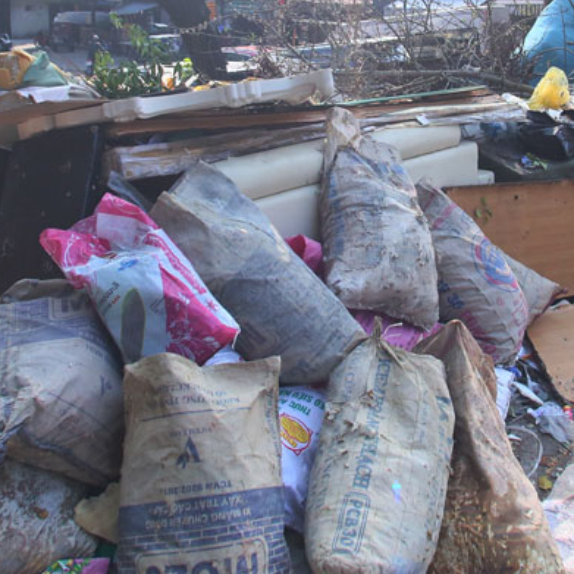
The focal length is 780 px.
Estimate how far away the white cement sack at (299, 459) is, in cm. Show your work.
Edge pixels: (301, 385), (301, 533)
True span ≈ 39.2 cm
Apparent span = 533 - 385 = 148 px
Depth = focal length * true span / apparent span = 780 * 39.2 / 148 = 206.6 cm
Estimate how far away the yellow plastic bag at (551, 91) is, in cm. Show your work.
Edge pixels: (552, 66), (552, 110)
True span ≈ 25.3 cm
Apparent span = 110 - 66 = 44 px
Depth = focal length * true span / apparent span = 780 * 25.3 / 44 = 448.5 cm
